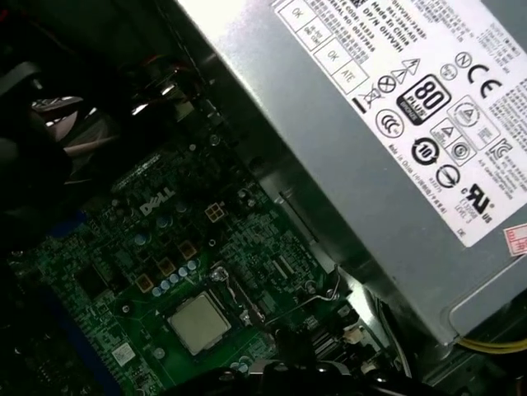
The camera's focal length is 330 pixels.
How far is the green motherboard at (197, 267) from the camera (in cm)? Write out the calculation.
True span ≈ 15.9 cm
Edges: (92, 344), (279, 208)
Span in the image = sqrt((279 - 92)^2 + (344 - 208)^2) = 231 px
Distance from the camera = focal length * true span / span in the image = 330 * 15.9 / 231 = 22.7 cm
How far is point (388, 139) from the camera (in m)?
0.082
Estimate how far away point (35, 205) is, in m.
0.161
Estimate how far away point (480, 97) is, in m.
0.081
